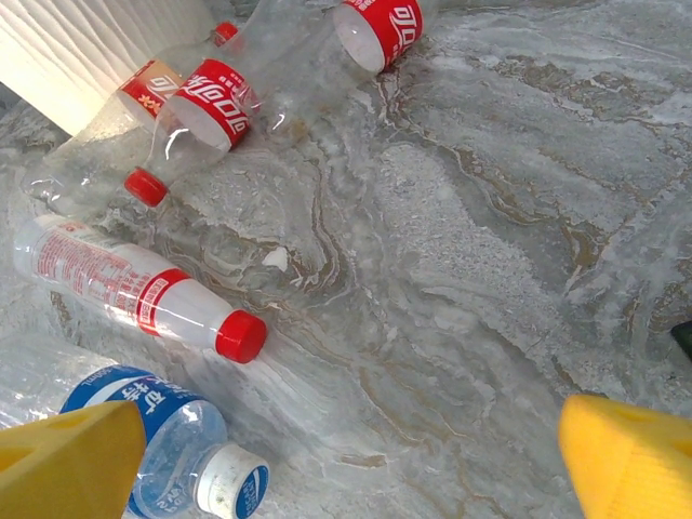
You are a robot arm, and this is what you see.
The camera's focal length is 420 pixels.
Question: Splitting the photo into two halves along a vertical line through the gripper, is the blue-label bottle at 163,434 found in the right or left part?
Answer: left

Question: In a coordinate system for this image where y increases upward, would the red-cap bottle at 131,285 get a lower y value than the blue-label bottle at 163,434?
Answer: no

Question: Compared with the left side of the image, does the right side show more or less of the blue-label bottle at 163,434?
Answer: less

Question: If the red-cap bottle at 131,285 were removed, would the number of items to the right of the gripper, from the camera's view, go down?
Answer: no

